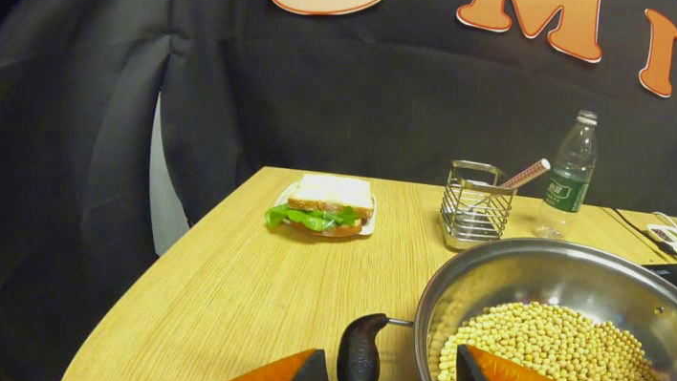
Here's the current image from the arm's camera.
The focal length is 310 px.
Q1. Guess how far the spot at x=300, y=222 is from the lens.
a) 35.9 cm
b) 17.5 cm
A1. a

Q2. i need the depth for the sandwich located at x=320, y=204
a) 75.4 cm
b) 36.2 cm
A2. b

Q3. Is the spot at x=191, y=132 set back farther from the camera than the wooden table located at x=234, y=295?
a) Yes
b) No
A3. a

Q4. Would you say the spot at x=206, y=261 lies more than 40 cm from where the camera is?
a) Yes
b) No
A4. b

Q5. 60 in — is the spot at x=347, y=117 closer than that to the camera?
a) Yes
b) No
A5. a

